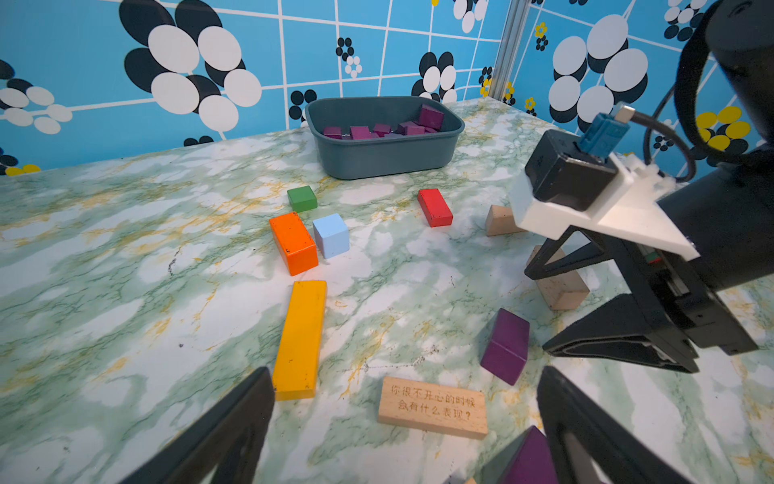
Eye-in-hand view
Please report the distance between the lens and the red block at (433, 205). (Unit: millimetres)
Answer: 363 millimetres.
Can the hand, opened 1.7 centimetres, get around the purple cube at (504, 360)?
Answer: Nope.
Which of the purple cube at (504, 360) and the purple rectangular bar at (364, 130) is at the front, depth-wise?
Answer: The purple cube.
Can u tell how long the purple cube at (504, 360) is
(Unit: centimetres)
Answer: 5.5 centimetres.
